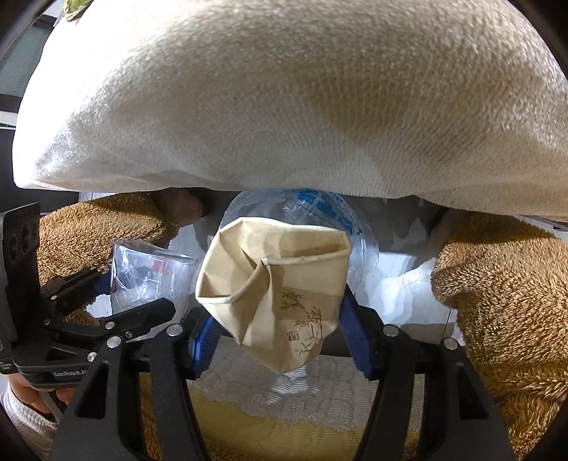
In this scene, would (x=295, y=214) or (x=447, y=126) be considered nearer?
(x=447, y=126)

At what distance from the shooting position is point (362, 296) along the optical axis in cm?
44.2

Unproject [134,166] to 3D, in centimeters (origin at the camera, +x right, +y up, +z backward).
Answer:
(-10.6, 5.0, -12.6)

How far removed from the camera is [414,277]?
402 millimetres

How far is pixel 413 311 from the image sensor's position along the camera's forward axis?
0.405 metres

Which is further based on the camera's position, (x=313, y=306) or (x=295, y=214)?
(x=295, y=214)

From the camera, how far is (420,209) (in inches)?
15.10

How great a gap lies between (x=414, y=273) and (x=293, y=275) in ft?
1.383

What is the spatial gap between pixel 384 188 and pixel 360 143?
64 millimetres

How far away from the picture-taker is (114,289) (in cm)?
11.8

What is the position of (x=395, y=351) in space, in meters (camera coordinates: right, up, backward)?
(0.040, -0.040, -0.060)

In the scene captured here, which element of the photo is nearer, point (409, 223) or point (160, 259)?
point (160, 259)

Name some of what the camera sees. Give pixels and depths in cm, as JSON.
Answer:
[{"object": "plastic bag", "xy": [319, 209], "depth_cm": 44.5}, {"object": "towel", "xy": [284, 106], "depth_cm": 6.0}, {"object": "crumpled paper cup", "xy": [273, 287], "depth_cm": 9.7}]

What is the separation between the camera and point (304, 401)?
0.820 feet

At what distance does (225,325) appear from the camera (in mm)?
86

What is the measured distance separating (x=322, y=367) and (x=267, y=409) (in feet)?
0.448

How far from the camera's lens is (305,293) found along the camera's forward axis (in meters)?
0.099

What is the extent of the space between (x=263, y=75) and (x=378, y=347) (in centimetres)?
9.4
